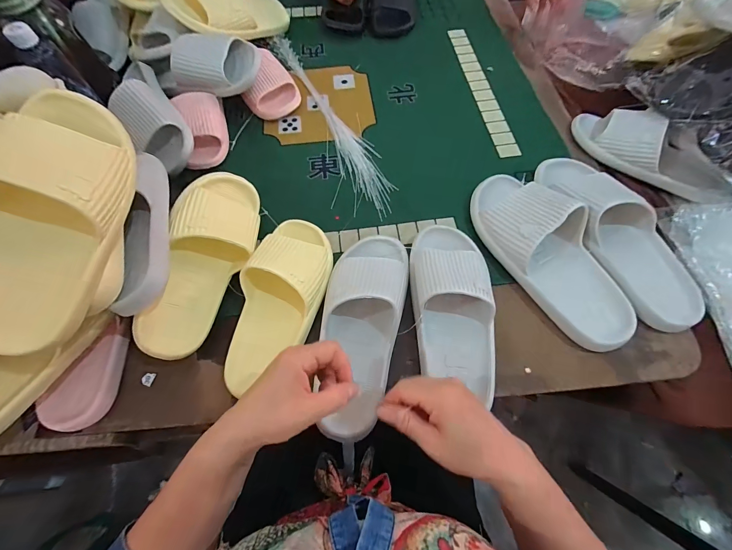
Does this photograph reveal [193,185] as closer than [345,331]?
No

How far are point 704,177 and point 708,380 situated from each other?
1.064 feet

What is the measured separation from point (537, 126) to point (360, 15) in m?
0.482

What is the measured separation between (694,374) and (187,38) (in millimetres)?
954

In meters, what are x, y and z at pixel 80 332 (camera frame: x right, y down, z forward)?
(-0.324, 0.066, 0.359)

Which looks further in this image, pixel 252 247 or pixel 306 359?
pixel 252 247

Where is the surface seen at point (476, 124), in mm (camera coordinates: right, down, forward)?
(215, -293, 617)

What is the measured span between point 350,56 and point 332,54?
42mm

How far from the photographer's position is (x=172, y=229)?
1.285 feet

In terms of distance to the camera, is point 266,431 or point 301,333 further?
point 301,333

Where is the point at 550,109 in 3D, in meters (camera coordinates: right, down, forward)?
(0.356, -0.319, 0.610)

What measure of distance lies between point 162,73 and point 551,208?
0.787 meters

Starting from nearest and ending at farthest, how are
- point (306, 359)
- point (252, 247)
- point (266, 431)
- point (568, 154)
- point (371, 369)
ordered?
point (266, 431), point (306, 359), point (371, 369), point (252, 247), point (568, 154)

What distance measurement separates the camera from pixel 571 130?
1.899 feet

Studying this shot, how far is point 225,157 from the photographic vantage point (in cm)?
57.7

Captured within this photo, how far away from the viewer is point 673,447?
2.718 feet

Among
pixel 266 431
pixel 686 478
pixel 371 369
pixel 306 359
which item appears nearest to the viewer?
pixel 266 431

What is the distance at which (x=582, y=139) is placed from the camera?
560mm

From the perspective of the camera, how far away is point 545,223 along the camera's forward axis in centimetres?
41.4

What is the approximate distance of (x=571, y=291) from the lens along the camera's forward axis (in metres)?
0.416

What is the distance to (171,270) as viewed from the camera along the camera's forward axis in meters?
0.378

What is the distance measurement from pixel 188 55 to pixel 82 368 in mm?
555

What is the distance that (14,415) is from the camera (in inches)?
12.99
